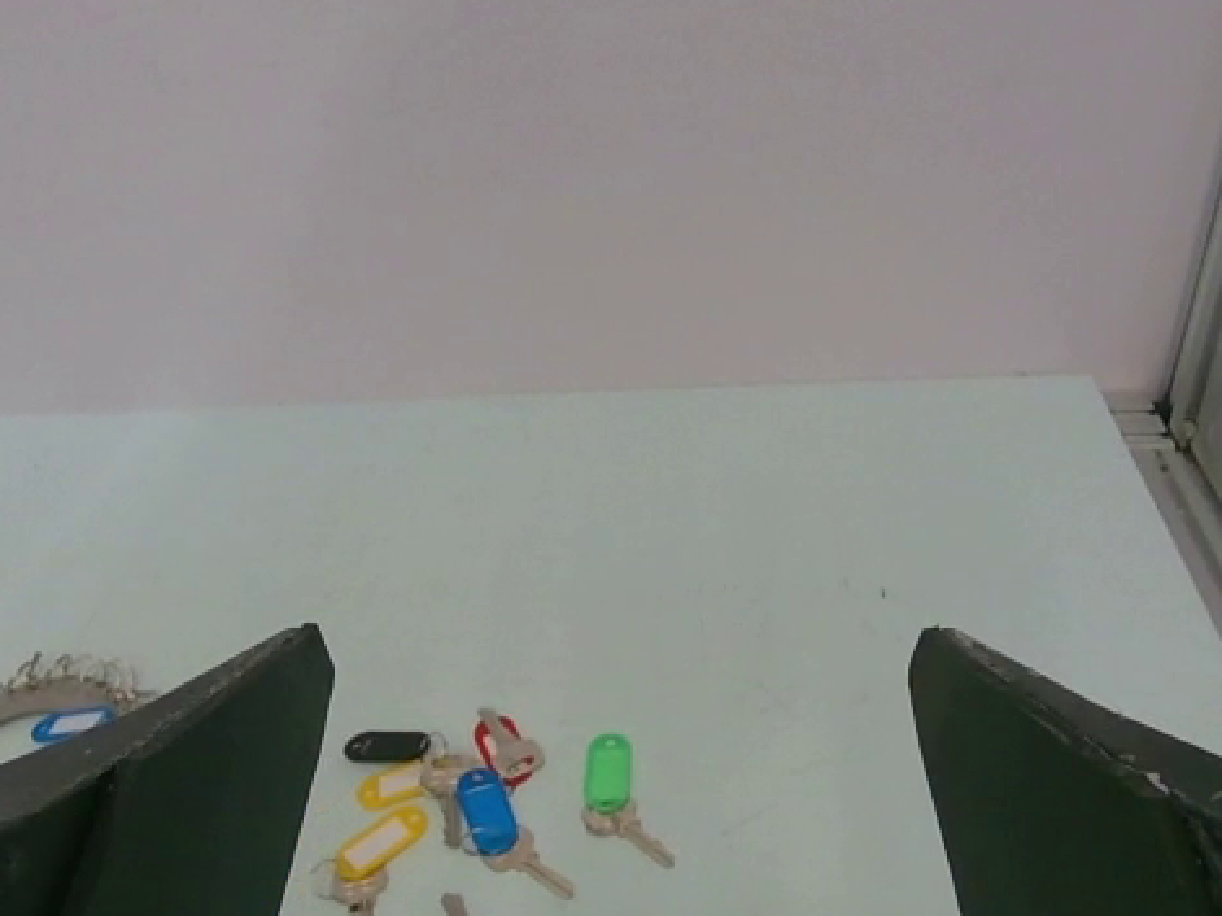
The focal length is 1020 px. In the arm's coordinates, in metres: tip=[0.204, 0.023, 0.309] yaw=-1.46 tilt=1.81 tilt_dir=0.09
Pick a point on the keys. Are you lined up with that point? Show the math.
Keys: pixel (489, 813)
Going straight down, the gripper lands: below the picture
Error right in the picture ≈ -0.101 m
Error up in the picture ≈ 0.197 m
Picture right, in the arm's axes = (cos(yaw), sin(yaw)) = (cos(-1.46), sin(-1.46)) = (0.111, -0.994)
Picture up, in the arm's axes = (-sin(yaw), cos(yaw)) = (0.994, 0.111)
Move = error right × picture right + error up × picture up = -0.101 × (0.111, -0.994) + 0.197 × (0.994, 0.111) = (0.185, 0.122) m
New position = tip + move = (0.204, 0.023) + (0.185, 0.122) = (0.389, 0.145) m
Distance to move = √(0.185² + 0.122²) = 0.222 m
Lined up (within 0.02 m)? 0.222 ≥ 0.02, so no
